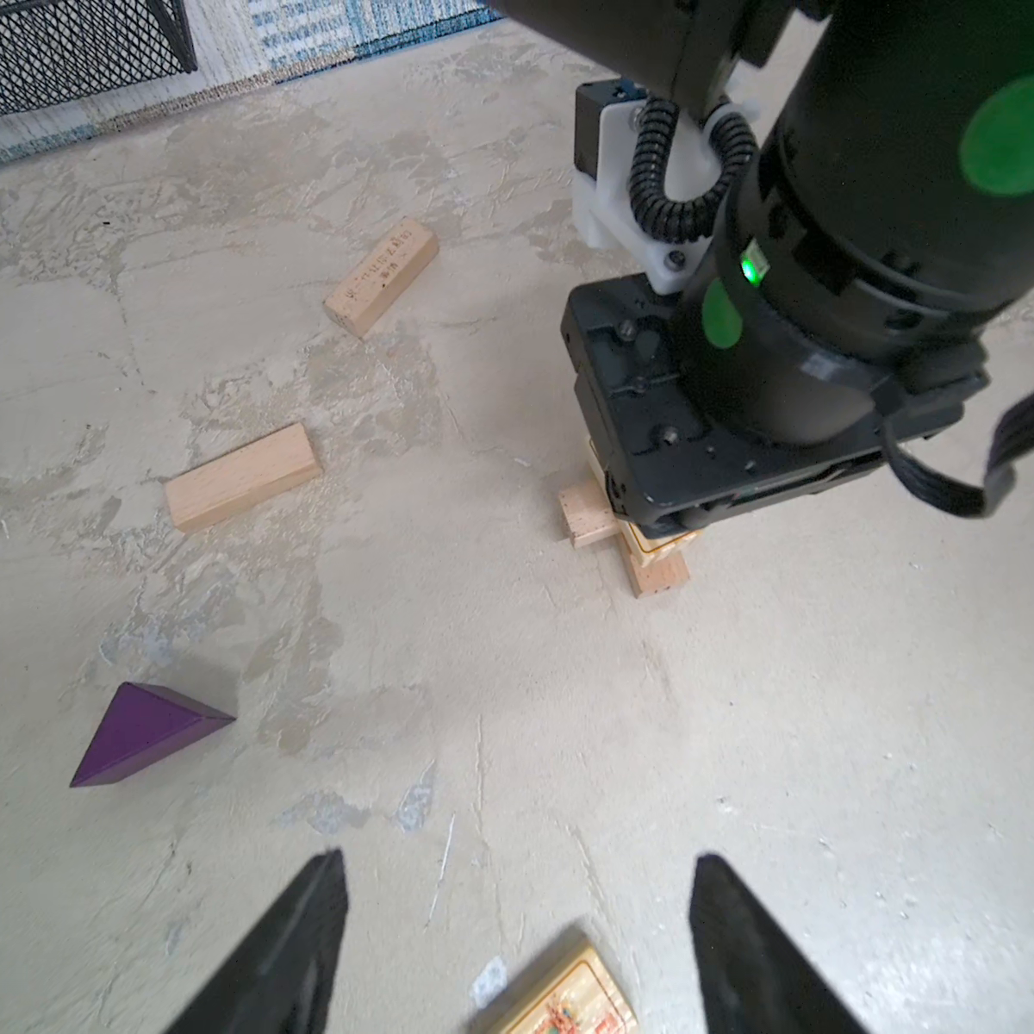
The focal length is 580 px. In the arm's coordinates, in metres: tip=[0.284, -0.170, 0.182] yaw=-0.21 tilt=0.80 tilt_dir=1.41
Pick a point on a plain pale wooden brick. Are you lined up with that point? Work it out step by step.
Plain pale wooden brick: pixel (227, 486)
Where the gripper would land if it went straight down: (532, 758)
Gap right in the image: about -0.153 m
Gap up in the image: about 0.122 m
Image right, in the arm's axes = (cos(yaw), sin(yaw)) = (cos(-0.21), sin(-0.21)) = (0.978, -0.208)
Image up, in the arm's axes = (-sin(yaw), cos(yaw)) = (0.208, 0.978)
Move = gap right * image right + gap up * image up = -0.153 * (0.978, -0.208) + 0.122 * (0.208, 0.978) = (-0.124, 0.151) m
New position = tip + move = (0.284, -0.170) + (-0.124, 0.151) = (0.160, -0.019) m
Length of the move = sqrt((-0.124)^2 + 0.151^2) = 0.195 m
Lined up (within 0.02 m)? 0.195 >= 0.02, so no
